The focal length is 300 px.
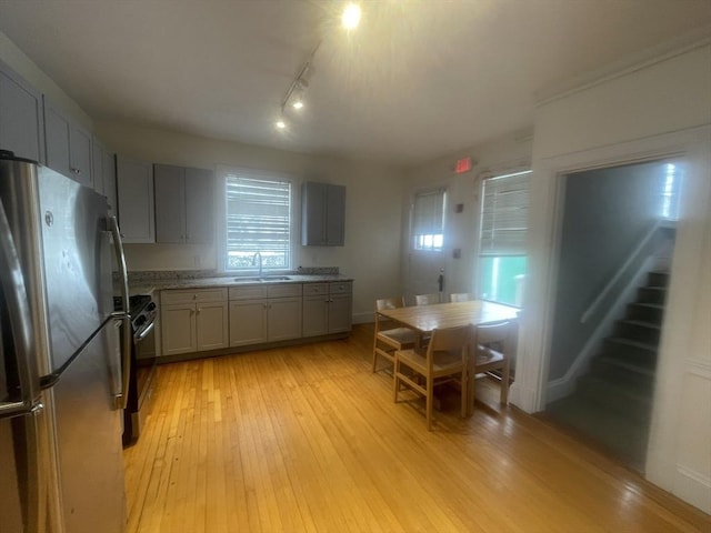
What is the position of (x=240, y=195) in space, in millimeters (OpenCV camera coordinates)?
(-1571, -964, 4125)

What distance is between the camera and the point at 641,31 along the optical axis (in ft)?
5.65

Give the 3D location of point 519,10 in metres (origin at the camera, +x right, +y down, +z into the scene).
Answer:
(0.86, -1.34, 1.58)

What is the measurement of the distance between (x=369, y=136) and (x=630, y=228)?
3096 mm

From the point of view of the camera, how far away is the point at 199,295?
345 cm

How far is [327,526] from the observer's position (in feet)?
5.14

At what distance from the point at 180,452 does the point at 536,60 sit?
11.8 feet

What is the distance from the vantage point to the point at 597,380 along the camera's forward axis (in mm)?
3059

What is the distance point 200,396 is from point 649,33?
4125 mm

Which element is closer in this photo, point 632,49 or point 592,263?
point 632,49

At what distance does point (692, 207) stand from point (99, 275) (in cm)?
302

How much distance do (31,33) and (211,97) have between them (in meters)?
1.10

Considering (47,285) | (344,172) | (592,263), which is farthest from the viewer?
(344,172)

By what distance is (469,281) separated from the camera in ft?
13.1

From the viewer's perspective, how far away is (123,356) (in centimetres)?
141

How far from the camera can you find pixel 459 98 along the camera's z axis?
2.61 m

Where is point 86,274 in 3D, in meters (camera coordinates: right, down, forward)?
(-0.95, 0.03, 1.06)

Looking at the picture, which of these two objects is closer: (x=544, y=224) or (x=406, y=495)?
(x=406, y=495)

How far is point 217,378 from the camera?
3.12 meters

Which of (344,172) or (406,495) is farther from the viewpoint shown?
(344,172)

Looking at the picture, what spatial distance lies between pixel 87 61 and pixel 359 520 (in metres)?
3.47

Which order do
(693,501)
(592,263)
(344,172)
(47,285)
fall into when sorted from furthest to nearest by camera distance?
(344,172) > (592,263) > (693,501) > (47,285)

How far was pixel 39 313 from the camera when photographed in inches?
29.8
